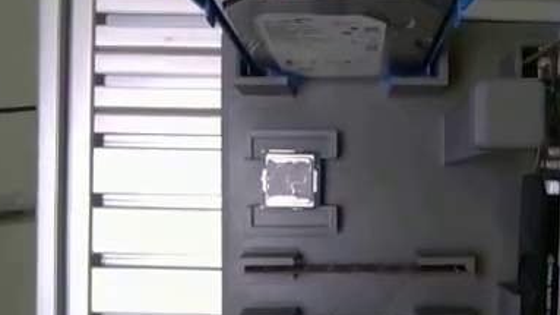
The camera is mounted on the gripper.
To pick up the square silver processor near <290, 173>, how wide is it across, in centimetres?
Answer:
About 3.4 cm.
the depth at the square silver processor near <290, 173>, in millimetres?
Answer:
About 359 mm.
